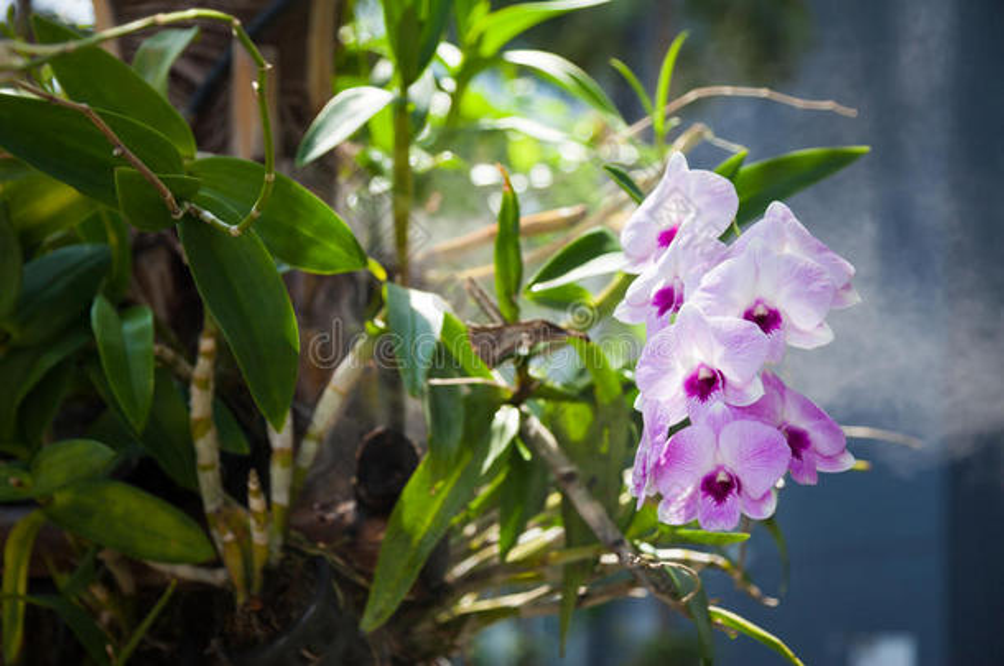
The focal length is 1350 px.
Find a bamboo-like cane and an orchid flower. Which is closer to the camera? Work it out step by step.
Bamboo-like cane: at (213, 459), depth: about 82.8 cm
Orchid flower: at (771, 296), depth: about 65.2 cm
Depths: 65.2 < 82.8
Closer to the camera: orchid flower
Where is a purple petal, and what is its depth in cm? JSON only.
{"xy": [754, 454], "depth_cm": 64.7}
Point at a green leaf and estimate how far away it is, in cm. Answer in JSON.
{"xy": [427, 515], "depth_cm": 79.0}
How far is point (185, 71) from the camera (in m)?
1.079
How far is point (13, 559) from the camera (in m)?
0.853
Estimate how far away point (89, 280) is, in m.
0.850
